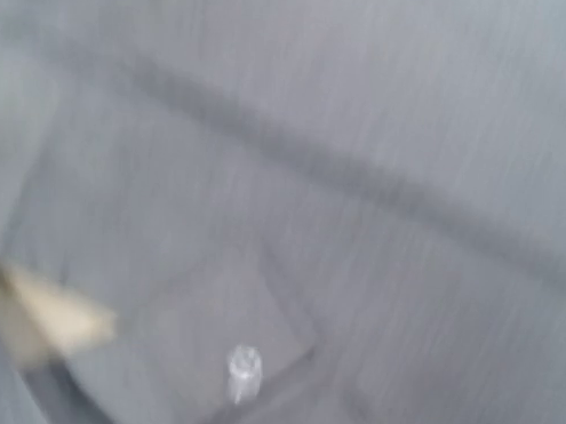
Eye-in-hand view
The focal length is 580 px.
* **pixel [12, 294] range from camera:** 20.7 centimetres.
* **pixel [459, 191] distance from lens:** 22.9 centimetres.
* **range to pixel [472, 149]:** 23.5 centimetres.
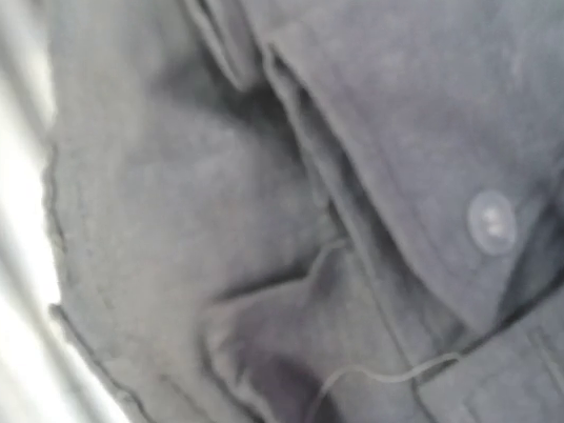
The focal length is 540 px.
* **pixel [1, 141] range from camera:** 14.2 centimetres.
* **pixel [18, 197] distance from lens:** 14.1 centimetres.
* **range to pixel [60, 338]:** 14.0 centimetres.
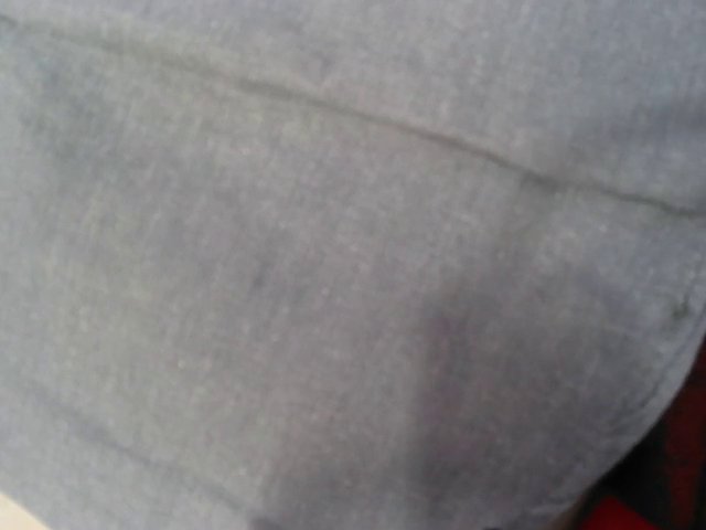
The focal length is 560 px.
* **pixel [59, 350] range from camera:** 10.8 centimetres.
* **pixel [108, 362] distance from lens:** 10.6 centimetres.
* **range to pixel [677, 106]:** 8.8 centimetres.
